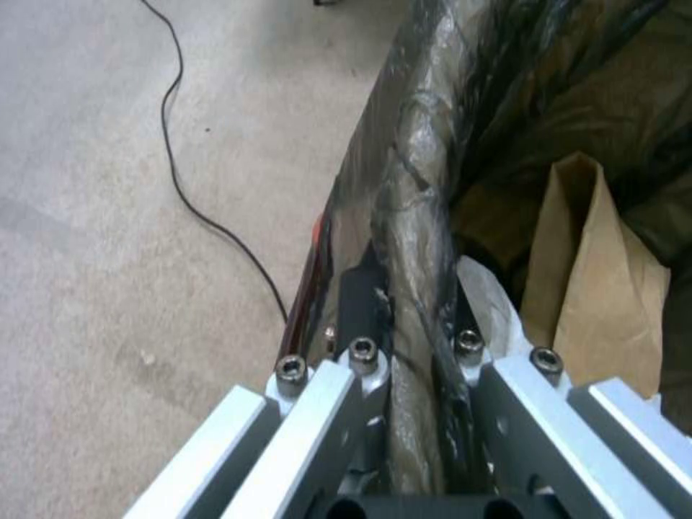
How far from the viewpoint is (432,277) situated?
0.351 ft

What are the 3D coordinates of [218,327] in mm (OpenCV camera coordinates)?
(-207, 75, 562)

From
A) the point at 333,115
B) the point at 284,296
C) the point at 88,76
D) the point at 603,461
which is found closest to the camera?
the point at 603,461

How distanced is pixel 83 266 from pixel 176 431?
0.37 metres

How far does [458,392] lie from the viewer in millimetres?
98

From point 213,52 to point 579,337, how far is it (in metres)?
0.97

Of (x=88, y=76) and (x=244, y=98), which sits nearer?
(x=244, y=98)

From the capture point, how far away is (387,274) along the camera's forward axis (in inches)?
4.55

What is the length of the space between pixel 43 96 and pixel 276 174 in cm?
85.1

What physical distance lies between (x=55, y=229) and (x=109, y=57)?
0.50 metres

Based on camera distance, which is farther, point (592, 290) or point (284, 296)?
point (284, 296)

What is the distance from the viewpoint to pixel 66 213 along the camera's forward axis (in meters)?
0.76

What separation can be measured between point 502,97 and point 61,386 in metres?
0.71

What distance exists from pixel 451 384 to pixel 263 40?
940 mm

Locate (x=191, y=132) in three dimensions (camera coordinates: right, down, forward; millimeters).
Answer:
(-353, -222, 793)

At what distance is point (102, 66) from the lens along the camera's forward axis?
3.352 feet

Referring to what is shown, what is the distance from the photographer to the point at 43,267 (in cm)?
70.5

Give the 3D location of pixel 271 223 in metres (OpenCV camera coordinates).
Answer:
(-0.137, -0.055, 0.630)

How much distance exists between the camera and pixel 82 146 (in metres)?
0.86

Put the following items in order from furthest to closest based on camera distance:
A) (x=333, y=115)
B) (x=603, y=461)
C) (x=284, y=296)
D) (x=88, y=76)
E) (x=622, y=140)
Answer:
(x=88, y=76)
(x=333, y=115)
(x=284, y=296)
(x=622, y=140)
(x=603, y=461)

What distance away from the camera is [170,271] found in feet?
2.07

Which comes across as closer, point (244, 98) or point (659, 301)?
point (659, 301)

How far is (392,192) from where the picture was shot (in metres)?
0.12
